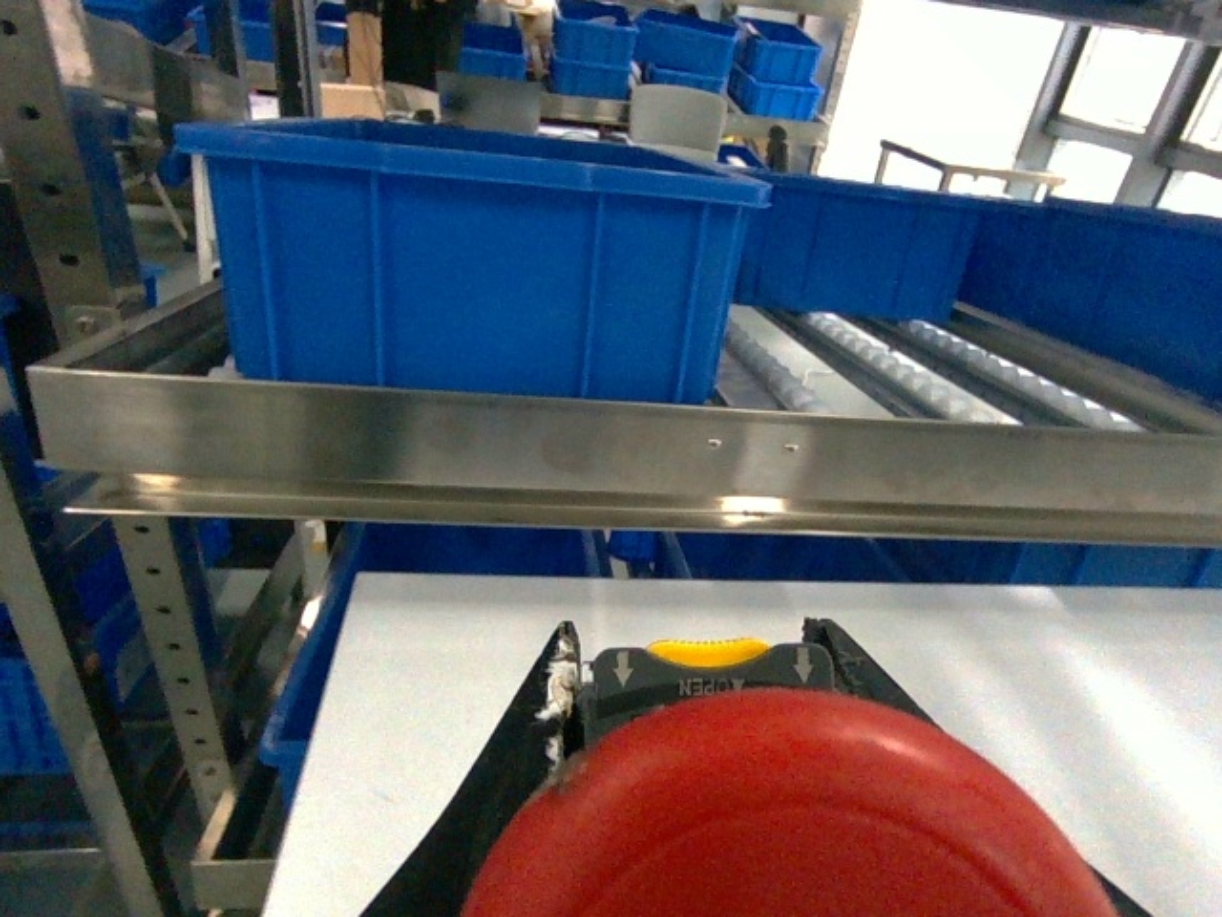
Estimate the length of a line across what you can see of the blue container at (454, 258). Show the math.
Actual span ≈ 31.4 cm
Edges: (221, 244), (732, 275)
Span in pixels = √((732 − 221)² + (275 − 244)²) = 512 px
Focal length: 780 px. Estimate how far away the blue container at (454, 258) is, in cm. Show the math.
Depth = focal length × actual span ÷ span in pixels = 780 × 31.4 ÷ 512 = 47.8 cm
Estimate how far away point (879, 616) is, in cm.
64.7
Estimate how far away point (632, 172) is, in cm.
45.3
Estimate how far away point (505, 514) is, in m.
0.54
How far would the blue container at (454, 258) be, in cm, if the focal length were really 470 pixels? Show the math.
Depth = focal length × actual span ÷ span in pixels = 470 × 31.4 ÷ 512 = 28.8 cm
